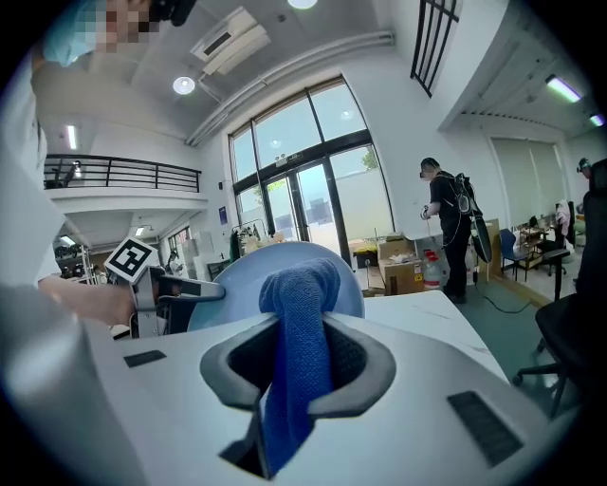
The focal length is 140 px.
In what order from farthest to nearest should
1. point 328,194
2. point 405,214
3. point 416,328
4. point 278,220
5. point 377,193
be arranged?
point 278,220 > point 328,194 > point 377,193 > point 405,214 > point 416,328

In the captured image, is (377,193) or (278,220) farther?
(278,220)

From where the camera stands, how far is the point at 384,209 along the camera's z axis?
226.6 centimetres

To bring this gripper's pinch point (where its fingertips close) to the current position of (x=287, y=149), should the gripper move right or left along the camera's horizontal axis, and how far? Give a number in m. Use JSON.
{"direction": "left", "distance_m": 0.312}

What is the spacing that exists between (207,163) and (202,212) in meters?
1.457

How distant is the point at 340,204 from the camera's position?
2566mm

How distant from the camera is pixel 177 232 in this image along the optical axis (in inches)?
186.20

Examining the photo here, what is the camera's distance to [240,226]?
3349mm

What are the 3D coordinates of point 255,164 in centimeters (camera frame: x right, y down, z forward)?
(-112.7, -183.6, 313.1)

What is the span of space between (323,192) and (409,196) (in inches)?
58.89

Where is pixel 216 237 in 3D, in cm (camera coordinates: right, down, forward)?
(-233.1, -8.0, 356.2)

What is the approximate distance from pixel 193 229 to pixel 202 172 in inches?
72.51

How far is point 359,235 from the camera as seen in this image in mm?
2499

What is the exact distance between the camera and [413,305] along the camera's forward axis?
1.200 ft

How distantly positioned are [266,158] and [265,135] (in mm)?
663

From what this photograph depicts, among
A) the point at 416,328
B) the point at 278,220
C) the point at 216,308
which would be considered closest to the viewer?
the point at 216,308

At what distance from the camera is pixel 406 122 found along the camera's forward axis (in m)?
1.644

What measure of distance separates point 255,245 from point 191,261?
460.2 centimetres

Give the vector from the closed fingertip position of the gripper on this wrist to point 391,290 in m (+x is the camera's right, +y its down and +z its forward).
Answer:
(1.072, 0.549, 1.397)

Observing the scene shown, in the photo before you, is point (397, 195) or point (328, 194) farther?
point (328, 194)

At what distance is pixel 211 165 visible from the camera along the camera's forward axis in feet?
11.219

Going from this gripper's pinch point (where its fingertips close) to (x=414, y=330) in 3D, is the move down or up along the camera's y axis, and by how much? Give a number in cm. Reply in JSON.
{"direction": "down", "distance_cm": 17.4}

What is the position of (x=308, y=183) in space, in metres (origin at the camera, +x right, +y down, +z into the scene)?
(0.129, -1.153, 2.773)

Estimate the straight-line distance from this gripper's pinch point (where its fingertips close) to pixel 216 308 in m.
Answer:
0.181

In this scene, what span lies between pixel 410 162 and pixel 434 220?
97.4 cm

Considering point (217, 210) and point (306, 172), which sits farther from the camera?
point (217, 210)

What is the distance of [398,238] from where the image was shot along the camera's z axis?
1.796 meters
